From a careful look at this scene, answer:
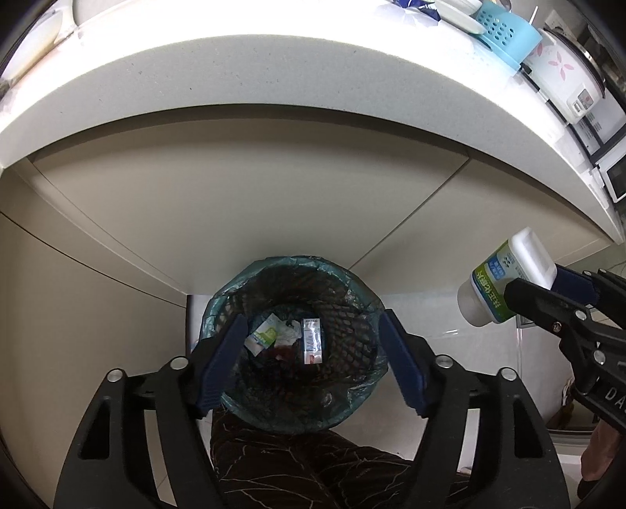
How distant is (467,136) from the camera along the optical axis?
0.357 ft

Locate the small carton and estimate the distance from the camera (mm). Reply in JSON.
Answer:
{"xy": [312, 342], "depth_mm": 522}

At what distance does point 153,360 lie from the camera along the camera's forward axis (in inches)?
17.69

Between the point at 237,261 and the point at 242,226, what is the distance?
0.140 meters

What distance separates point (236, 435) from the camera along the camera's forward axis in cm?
39.7

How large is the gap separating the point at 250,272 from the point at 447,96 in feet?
1.053

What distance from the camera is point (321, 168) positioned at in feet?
0.576

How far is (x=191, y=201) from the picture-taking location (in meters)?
0.208

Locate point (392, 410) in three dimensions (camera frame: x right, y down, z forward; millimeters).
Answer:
(310, 574, 742)

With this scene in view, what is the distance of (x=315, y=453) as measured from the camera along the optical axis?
39.6 centimetres

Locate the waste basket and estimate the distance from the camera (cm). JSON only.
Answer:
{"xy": [352, 309], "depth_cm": 38.7}

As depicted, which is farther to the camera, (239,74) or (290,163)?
(290,163)

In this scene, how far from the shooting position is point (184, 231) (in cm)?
27.1

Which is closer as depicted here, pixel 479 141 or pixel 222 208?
pixel 479 141

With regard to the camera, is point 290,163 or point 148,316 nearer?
point 290,163

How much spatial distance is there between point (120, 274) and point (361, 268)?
18.03 inches

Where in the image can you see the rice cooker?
[563, 84]

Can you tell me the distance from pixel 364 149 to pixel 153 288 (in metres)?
0.539

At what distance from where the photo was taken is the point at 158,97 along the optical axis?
7.9 cm

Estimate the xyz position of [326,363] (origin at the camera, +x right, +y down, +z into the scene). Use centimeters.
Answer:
(3.6, 23.2, 49.8)
